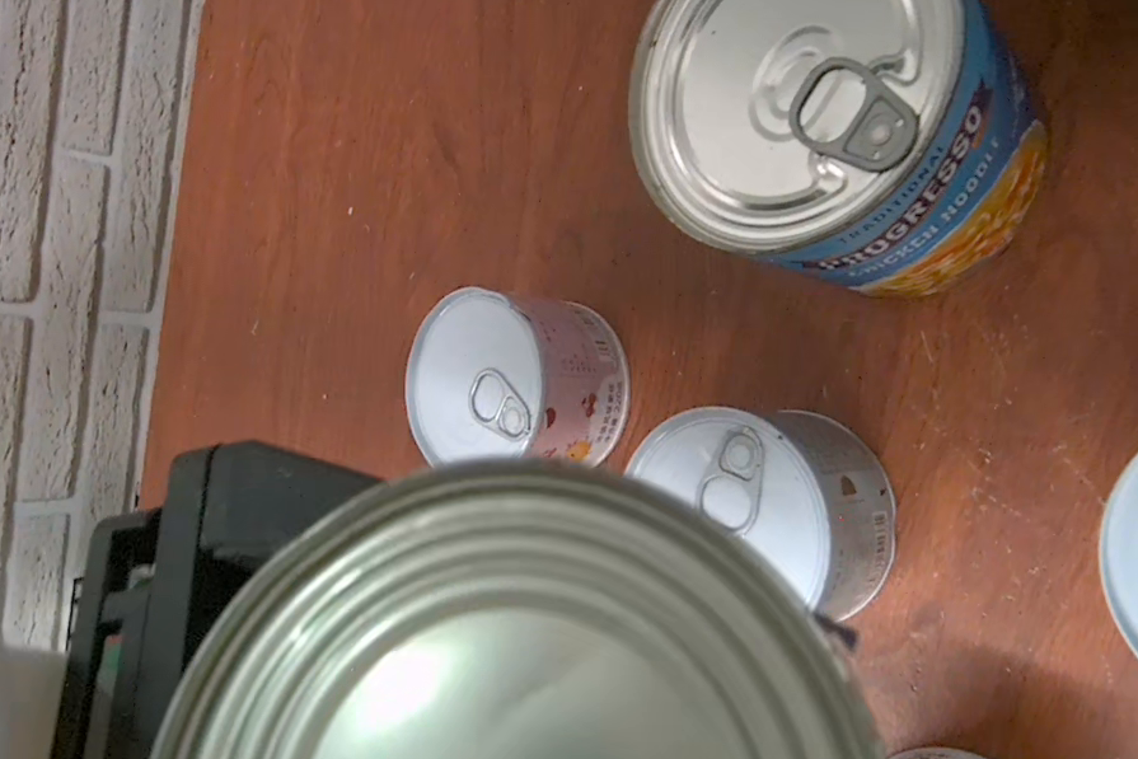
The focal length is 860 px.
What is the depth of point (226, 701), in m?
0.084
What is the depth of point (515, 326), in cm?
33.2
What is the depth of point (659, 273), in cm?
36.1
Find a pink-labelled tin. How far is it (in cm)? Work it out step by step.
Position in the image: (513, 361)
Edge pixels: (407, 376), (627, 376)
Size in pixels = 627 - 407 = 220 px
Real size: about 9.3 cm
Depth = focal length * real size / size in pixels = 860 * 9.3 / 220 = 36.4 cm
